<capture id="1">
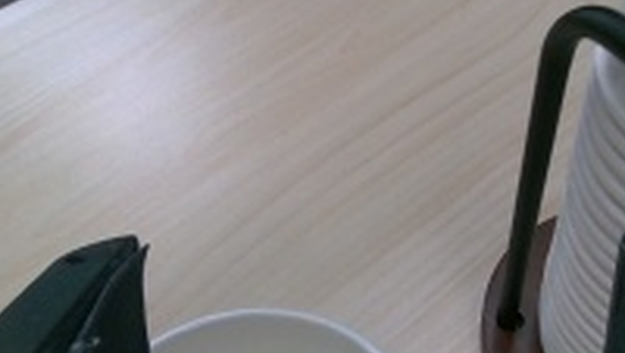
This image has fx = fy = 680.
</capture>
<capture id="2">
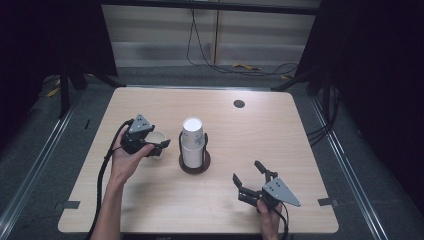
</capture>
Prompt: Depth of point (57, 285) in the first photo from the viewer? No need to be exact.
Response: 0.08 meters

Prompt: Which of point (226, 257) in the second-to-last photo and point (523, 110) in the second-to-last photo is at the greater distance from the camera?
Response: Point (523, 110) in the second-to-last photo

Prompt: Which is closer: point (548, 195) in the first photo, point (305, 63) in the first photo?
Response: Point (548, 195) in the first photo

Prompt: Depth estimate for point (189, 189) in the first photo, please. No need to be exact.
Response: 0.28 meters

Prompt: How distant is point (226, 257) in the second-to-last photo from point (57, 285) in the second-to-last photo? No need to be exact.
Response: 0.17 meters

